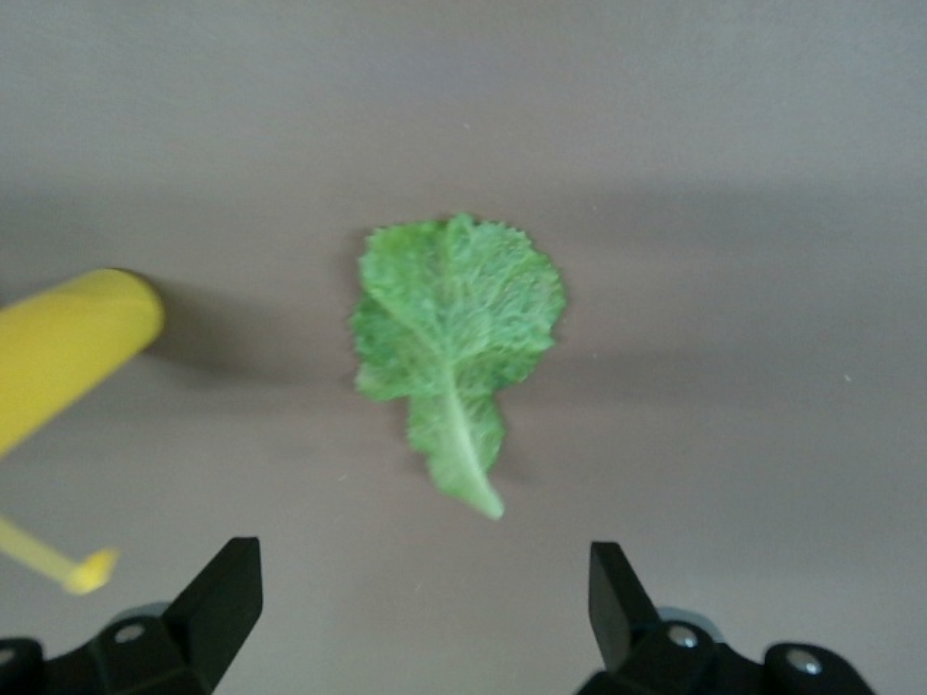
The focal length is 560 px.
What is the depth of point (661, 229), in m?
0.305
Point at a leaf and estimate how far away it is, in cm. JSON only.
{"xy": [456, 333], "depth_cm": 30.2}
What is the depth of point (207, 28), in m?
0.258
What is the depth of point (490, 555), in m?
0.390
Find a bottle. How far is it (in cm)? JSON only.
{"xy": [65, 355], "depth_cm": 23.2}
